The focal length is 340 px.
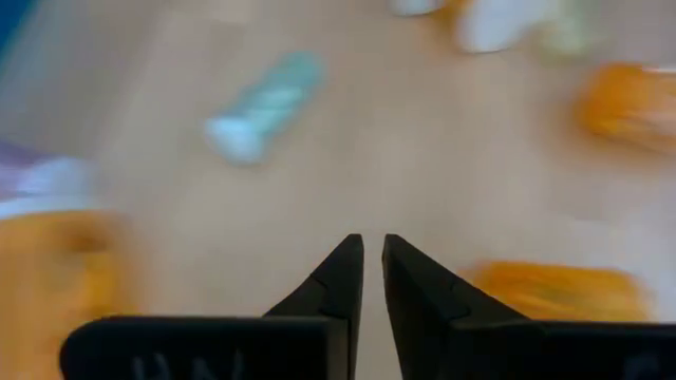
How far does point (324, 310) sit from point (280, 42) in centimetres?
18.3

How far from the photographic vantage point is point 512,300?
17.0 cm

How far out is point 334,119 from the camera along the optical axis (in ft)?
0.63

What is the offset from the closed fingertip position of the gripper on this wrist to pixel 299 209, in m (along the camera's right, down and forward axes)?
(-0.031, -0.011, 0.063)

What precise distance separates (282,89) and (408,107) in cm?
7.4

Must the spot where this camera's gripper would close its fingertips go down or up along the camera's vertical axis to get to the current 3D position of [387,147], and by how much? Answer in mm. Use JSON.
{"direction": "up", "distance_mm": 45}

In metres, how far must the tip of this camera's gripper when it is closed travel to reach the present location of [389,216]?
0.07

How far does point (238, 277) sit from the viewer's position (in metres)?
0.16

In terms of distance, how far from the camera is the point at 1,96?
173 mm

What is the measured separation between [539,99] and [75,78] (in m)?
0.27

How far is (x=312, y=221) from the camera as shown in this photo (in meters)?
0.17

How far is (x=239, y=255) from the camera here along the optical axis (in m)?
0.16

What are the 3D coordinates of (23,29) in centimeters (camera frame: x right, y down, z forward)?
(-17.3, -9.0, 18.5)

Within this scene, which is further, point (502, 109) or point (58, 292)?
point (502, 109)

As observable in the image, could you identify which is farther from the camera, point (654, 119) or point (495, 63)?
point (495, 63)

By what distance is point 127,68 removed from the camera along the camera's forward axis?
18.6 centimetres

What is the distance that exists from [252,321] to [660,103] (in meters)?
0.23

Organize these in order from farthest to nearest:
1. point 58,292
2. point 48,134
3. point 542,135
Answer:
1. point 542,135
2. point 48,134
3. point 58,292

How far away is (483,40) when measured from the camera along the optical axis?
214mm

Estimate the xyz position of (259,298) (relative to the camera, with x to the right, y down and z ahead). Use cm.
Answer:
(-3.8, 4.8, 15.8)

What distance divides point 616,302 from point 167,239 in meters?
0.23

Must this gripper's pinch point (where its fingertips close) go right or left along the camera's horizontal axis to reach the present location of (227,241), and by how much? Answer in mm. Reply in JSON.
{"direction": "left", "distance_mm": 65}

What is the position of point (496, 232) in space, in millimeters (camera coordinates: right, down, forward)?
(83, 21, 181)

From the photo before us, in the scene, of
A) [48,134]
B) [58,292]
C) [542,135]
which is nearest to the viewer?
[58,292]

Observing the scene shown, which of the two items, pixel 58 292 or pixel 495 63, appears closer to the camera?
pixel 58 292

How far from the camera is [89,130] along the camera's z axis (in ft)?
0.57

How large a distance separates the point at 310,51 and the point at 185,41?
0.235 feet
